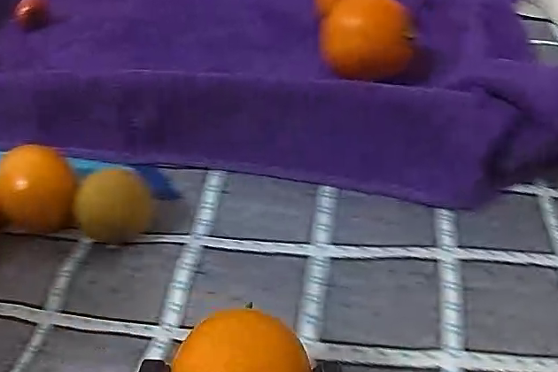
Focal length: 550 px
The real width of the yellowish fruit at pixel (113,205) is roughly 2.8 centimeters.
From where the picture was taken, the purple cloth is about 27.9 centimeters away.
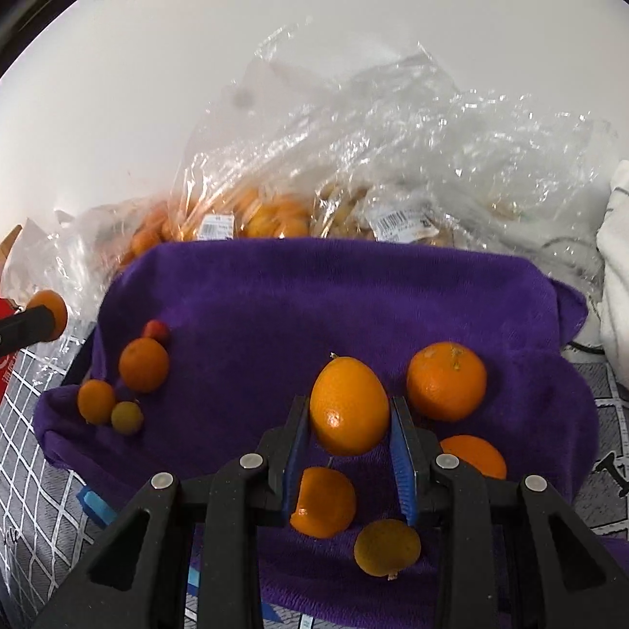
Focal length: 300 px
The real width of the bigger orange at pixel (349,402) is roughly 3.0 centimeters.
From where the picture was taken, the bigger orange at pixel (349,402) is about 10.4 centimeters away.
